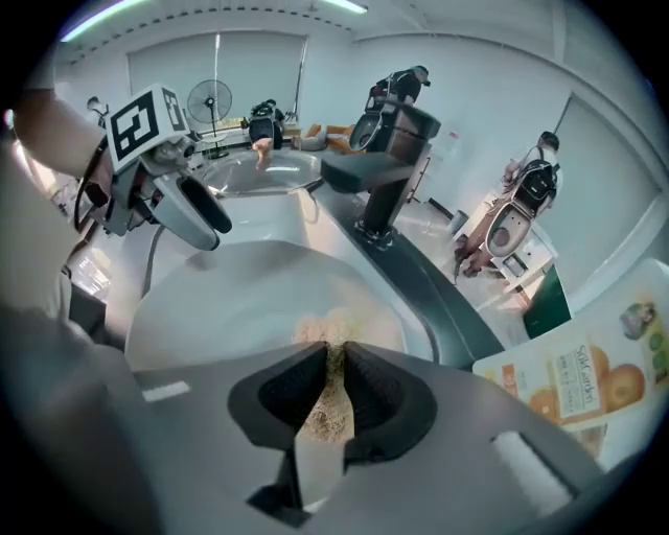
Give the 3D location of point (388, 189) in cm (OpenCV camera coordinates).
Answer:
(6.7, -9.7, 18.8)

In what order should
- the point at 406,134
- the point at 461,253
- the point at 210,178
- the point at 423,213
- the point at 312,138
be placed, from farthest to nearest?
the point at 312,138 → the point at 423,213 → the point at 461,253 → the point at 210,178 → the point at 406,134

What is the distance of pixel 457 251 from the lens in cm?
151.6

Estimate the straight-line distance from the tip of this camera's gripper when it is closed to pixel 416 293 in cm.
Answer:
15.3

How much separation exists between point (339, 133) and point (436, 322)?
402.0 cm

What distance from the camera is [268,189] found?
0.285 meters

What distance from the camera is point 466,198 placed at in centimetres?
174.5

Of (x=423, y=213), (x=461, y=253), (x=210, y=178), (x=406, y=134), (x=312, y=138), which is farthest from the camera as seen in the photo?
(x=312, y=138)

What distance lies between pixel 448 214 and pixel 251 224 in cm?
267.6

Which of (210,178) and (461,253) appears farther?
(461,253)

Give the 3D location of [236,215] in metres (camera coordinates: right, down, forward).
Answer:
(-0.218, -0.106, 0.302)

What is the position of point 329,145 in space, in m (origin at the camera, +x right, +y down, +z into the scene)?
(-0.153, -2.616, 2.997)

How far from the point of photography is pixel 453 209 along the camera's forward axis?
198.2cm

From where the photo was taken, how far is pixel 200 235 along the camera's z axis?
0.437 feet

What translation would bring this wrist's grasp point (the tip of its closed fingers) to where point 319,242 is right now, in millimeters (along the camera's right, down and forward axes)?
(-27, -95, 200)

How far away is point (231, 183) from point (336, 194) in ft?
0.766

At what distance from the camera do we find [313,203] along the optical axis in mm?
306

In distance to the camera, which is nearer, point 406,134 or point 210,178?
point 406,134

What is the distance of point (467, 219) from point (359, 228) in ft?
6.997

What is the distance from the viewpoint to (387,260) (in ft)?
0.750

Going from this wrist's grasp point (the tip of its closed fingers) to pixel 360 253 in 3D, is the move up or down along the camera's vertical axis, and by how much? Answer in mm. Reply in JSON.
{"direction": "up", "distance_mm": 69}

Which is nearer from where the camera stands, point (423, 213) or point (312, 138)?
point (423, 213)

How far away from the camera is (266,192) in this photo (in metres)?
0.276

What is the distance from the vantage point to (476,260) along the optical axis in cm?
127.9

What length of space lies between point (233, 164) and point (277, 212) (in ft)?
0.664

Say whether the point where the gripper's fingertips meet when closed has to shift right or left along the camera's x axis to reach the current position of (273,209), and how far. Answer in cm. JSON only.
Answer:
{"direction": "left", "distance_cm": 14.0}

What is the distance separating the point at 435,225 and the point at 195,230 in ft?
7.543
